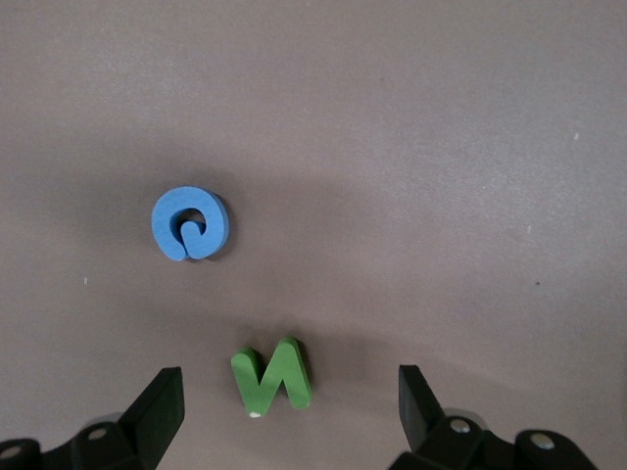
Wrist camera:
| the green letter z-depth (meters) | 0.167 |
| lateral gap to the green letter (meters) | 0.002 left |
